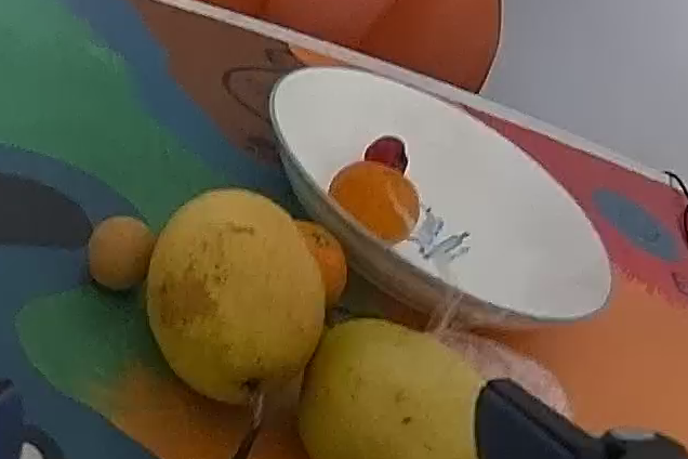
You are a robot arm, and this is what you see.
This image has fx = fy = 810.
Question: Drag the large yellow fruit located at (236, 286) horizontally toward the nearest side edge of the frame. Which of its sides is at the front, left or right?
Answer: left

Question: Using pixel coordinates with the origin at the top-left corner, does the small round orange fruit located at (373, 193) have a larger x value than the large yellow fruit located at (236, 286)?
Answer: yes

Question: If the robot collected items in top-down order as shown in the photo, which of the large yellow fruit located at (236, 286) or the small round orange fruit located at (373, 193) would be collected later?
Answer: the large yellow fruit

